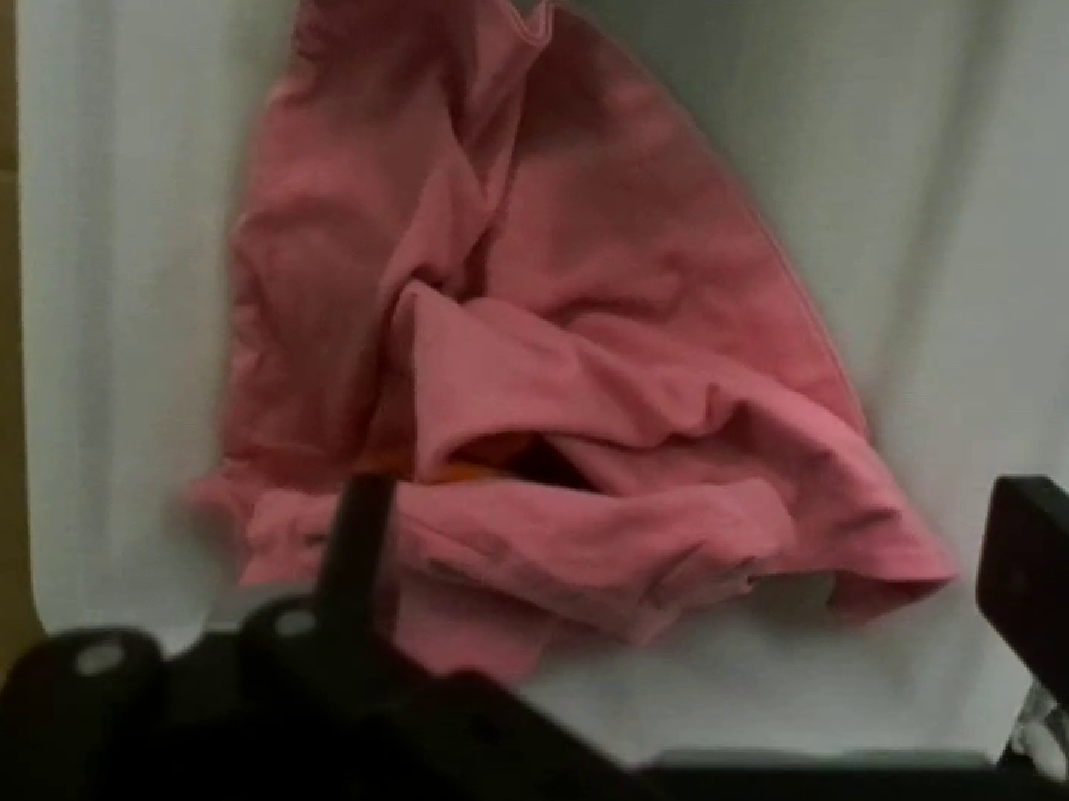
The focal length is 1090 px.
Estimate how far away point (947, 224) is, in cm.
33.6
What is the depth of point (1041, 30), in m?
0.313
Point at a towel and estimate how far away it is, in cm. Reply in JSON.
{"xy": [526, 328], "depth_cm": 29.6}
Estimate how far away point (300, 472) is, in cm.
37.2
